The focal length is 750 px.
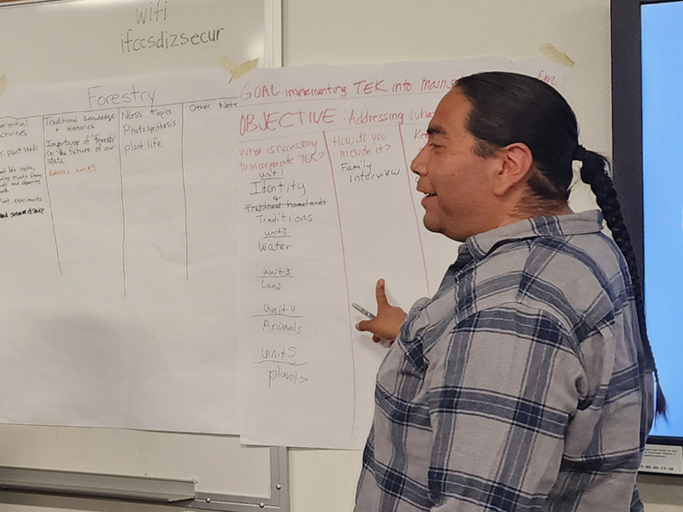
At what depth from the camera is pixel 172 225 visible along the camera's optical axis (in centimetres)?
170

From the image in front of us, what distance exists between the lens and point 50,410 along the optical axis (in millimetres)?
1785

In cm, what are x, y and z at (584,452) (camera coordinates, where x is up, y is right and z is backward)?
(-24, 29, -90)

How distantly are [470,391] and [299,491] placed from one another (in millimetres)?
922

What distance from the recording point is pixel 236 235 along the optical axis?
5.45 ft

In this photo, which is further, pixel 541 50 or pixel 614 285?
pixel 541 50

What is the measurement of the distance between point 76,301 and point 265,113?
635mm

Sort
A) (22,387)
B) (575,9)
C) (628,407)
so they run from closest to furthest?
(628,407) < (575,9) < (22,387)

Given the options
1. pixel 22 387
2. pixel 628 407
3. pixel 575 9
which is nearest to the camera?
pixel 628 407

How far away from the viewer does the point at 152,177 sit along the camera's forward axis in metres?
1.71

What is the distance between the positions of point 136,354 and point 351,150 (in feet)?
2.23

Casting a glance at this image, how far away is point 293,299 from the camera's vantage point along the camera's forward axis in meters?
1.62

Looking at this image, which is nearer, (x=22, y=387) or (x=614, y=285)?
(x=614, y=285)

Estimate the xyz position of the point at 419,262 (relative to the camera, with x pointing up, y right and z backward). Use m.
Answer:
(-0.01, 0.16, -1.57)

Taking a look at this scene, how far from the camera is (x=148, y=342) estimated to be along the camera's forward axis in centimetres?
172

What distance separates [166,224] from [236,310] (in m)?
0.26

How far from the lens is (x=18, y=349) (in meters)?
1.81

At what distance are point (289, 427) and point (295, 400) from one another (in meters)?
0.06

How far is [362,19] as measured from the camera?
1621 mm

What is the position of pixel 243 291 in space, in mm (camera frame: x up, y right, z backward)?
(-78, -215, -1650)

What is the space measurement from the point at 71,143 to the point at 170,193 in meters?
0.29

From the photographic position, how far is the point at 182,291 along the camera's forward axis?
1.69 meters

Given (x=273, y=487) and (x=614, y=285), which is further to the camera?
(x=273, y=487)
